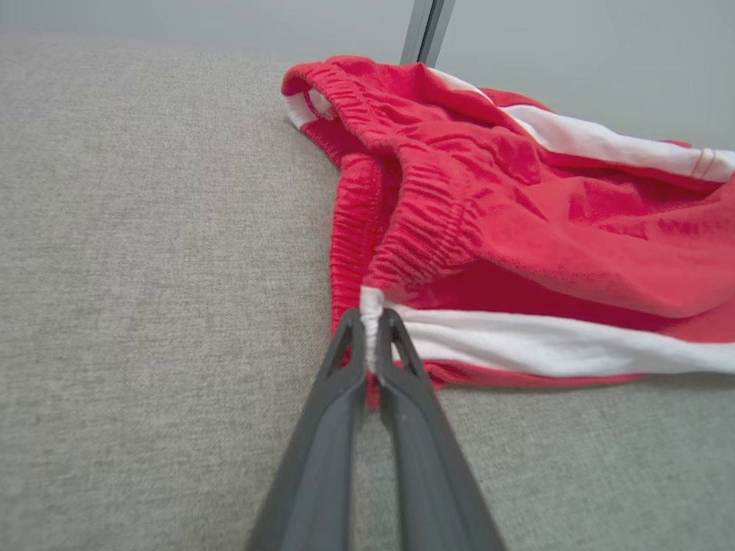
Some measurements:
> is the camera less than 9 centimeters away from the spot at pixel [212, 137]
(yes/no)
No
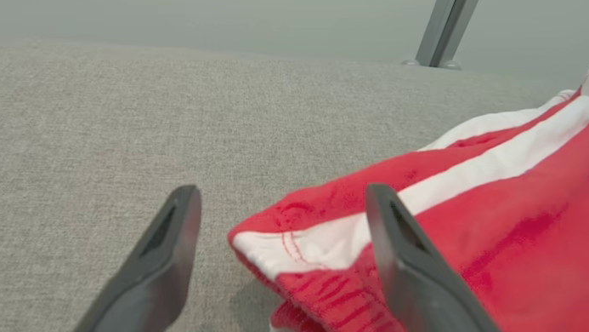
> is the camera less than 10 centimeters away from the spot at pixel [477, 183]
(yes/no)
No
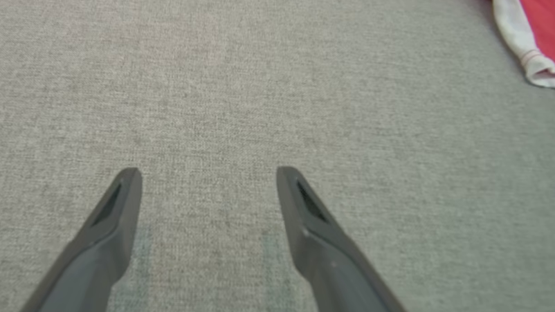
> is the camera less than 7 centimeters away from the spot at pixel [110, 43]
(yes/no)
No
